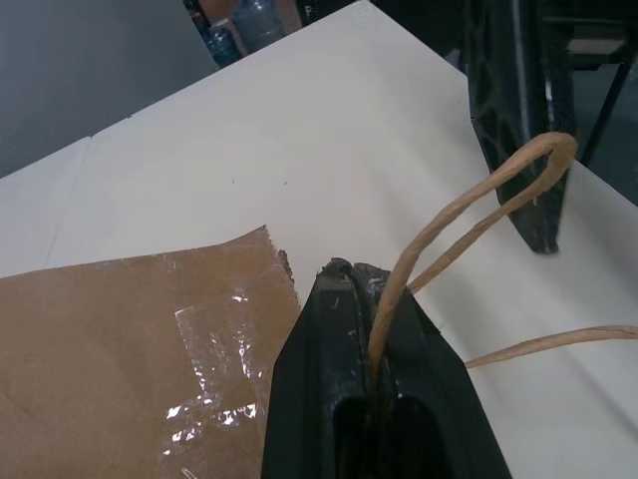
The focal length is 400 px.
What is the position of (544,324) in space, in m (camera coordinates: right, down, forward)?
(0.092, 0.035, 0.161)

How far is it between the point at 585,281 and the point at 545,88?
0.113m

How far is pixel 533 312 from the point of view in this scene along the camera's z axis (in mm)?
166

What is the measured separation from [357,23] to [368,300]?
0.448 meters

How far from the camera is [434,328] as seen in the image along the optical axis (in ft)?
0.222

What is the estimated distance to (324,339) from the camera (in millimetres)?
64

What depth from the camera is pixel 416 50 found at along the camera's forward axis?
35.1cm

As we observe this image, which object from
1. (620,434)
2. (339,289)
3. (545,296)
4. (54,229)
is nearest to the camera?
(339,289)

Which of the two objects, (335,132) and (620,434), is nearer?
(620,434)

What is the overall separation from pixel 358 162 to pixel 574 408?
18.7 centimetres

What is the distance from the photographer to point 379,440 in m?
0.060

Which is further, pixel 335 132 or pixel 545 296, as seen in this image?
pixel 335 132

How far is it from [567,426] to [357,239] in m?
0.128

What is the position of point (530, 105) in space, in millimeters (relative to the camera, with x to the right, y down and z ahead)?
(49, -32, 91)

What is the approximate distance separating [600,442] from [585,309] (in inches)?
2.02

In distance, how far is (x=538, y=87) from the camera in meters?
0.090

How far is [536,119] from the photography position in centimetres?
9.0

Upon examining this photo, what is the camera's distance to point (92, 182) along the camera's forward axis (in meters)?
0.417

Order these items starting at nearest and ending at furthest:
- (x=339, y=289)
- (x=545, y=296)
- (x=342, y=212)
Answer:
(x=339, y=289) → (x=545, y=296) → (x=342, y=212)

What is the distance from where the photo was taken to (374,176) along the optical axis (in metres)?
0.257

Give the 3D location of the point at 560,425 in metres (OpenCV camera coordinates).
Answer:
(0.085, 0.065, 0.137)

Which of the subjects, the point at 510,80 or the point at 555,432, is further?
the point at 555,432
